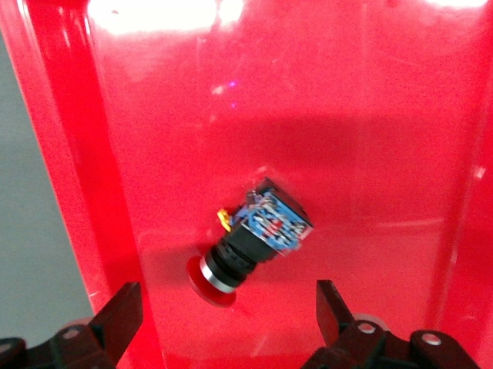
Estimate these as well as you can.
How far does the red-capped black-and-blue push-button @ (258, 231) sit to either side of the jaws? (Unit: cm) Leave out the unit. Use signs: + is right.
1.5
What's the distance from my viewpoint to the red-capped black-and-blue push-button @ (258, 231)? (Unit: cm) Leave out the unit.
16.2
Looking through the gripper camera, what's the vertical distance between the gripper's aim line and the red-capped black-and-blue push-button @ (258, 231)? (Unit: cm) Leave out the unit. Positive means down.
-3.9
